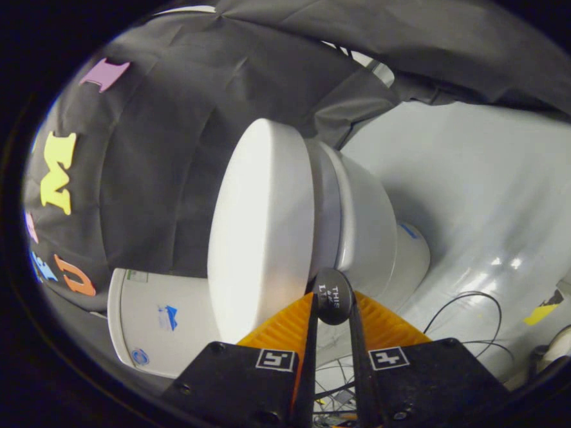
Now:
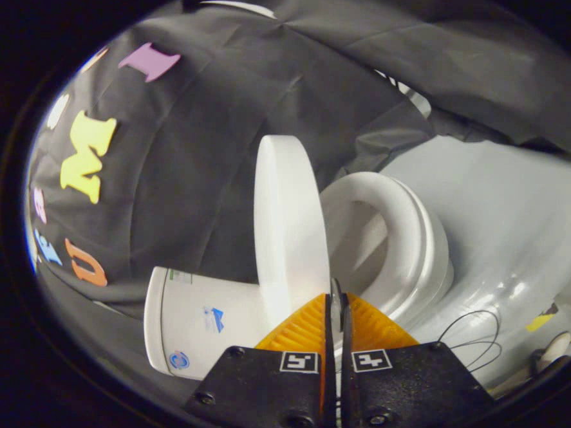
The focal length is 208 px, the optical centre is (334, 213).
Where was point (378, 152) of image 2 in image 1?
[339, 126]
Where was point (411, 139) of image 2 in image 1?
[373, 108]
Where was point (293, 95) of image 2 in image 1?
[240, 78]
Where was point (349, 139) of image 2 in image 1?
[307, 115]
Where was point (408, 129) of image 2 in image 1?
[369, 98]
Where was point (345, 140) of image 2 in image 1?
[302, 117]
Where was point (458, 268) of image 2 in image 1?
[435, 249]
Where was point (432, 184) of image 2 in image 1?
[399, 154]
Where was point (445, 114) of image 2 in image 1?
[408, 79]
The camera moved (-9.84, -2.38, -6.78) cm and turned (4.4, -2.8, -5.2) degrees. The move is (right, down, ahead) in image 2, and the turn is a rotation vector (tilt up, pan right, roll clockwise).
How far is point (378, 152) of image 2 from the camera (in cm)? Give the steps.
Same point in image 1: (339, 126)
Lens distortion: too large to triangulate
Depth ~ 81.4 cm
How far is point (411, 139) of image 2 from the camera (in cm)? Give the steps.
Same point in image 1: (373, 108)
Lens distortion: too large to triangulate
Depth ~ 72.9 cm
